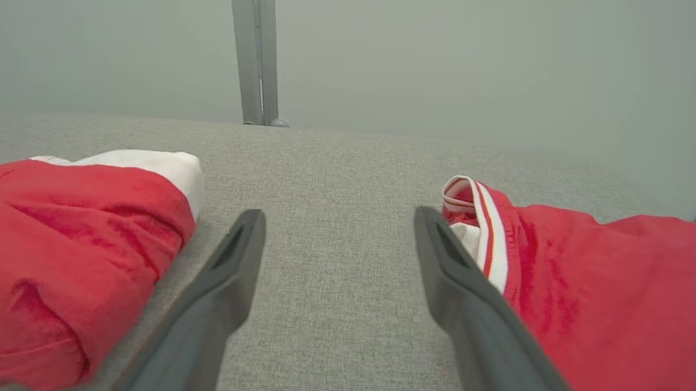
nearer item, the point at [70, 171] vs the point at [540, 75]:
The point at [70, 171].
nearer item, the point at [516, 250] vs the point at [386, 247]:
The point at [516, 250].
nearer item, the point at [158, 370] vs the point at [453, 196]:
The point at [158, 370].
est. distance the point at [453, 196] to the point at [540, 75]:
0.526 m.
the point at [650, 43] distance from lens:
0.642 m.
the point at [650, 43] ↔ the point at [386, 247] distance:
0.677 m.
